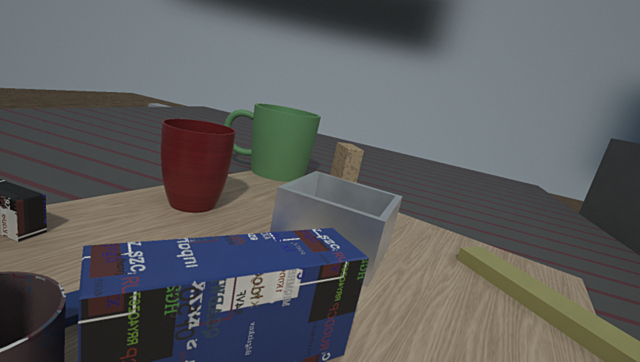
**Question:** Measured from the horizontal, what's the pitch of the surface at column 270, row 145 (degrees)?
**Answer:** 85

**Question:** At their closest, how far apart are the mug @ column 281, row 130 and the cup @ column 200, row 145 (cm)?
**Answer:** 10.7

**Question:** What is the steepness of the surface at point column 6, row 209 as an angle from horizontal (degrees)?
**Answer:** 90

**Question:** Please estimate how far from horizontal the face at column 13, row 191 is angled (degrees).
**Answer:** 0

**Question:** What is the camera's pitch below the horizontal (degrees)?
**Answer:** 16

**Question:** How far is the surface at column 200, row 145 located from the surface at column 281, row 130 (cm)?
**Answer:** 16.9

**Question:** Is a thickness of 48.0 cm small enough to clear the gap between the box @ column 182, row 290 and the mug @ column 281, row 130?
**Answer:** No

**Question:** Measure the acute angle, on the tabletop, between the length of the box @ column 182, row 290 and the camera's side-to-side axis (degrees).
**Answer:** 31

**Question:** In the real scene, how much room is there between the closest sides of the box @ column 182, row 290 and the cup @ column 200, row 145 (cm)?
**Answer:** 15.7

